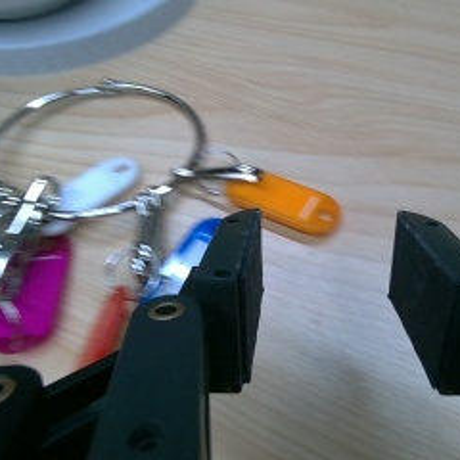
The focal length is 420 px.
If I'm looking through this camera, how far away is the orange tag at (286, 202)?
0.161 meters or so.
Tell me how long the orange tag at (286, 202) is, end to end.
Estimated 0.045 meters.
